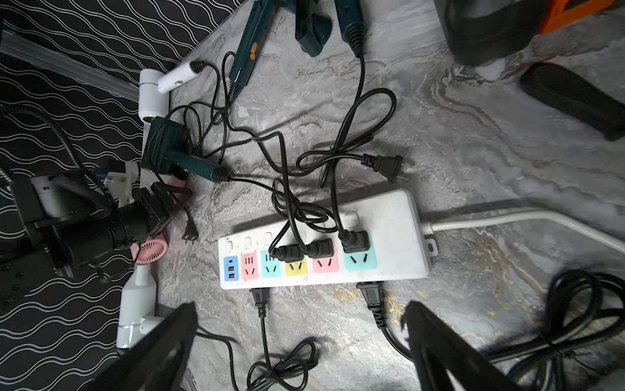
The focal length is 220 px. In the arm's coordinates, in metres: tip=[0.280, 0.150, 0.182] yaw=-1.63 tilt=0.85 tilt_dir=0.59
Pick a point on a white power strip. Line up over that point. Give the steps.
White power strip: pixel (395, 258)
Where the gripper would land: (386, 272)
Offset right in the image ≈ 0.009 m
Offset up in the image ≈ 0.013 m
Image right, in the arm's axes = (cos(yaw), sin(yaw)) = (cos(-1.63), sin(-1.63)) = (-0.059, -0.998)
Image up, in the arm's axes = (-sin(yaw), cos(yaw)) = (0.998, -0.059)
Move = offset right × image right + offset up × image up = 0.009 × (-0.059, -0.998) + 0.013 × (0.998, -0.059) = (0.012, -0.010) m
Target = tip + move = (0.280, 0.150) + (0.012, -0.010) = (0.292, 0.140) m
Length of the move = √(0.012² + (-0.010)²) = 0.016 m
Lined up to begin with (within 0.02 m)? 0.016 < 0.02, so yes
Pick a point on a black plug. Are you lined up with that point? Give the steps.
Black plug: pixel (259, 292)
Where the gripper would land: (386, 272)
Offset right in the image ≈ -0.181 m
Offset up in the image ≈ -0.045 m
Image right, in the arm's axes = (cos(yaw), sin(yaw)) = (cos(-1.63), sin(-1.63)) = (-0.059, -0.998)
Image up, in the arm's axes = (-sin(yaw), cos(yaw)) = (0.998, -0.059)
Move = offset right × image right + offset up × image up = -0.181 × (-0.059, -0.998) + (-0.045) × (0.998, -0.059) = (-0.034, 0.183) m
Target = tip + move = (0.280, 0.150) + (-0.034, 0.183) = (0.246, 0.333) m
Length of the move = √((-0.034)² + 0.183²) = 0.186 m
Lined up (within 0.02 m)? 0.186 ≥ 0.02, so no
